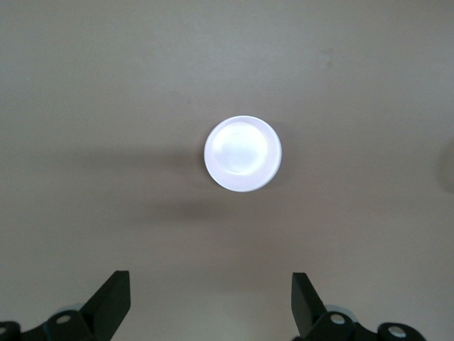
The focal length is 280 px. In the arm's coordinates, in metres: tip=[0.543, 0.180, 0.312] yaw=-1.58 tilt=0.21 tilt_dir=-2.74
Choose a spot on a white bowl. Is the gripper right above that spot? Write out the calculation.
White bowl: at (243, 150)
Where the gripper would land: (206, 160)
Gap right in the image ≈ 0.063 m
Gap up in the image ≈ 0.013 m
Image right, in the arm's axes = (cos(yaw), sin(yaw)) = (cos(-1.58), sin(-1.58)) = (-0.009, -1.000)
Image up, in the arm's axes = (-sin(yaw), cos(yaw)) = (1.000, -0.009)
Move = gap right × image right + gap up × image up = 0.063 × (-0.009, -1.000) + 0.013 × (1.000, -0.009) = (0.012, -0.063) m
Goal = tip + move = (0.543, 0.180) + (0.012, -0.063) = (0.555, 0.117) m
Length of the move = √(0.012² + (-0.063)²) = 0.064 m
Lined up (within 0.02 m)? 0.064 ≥ 0.02, so no
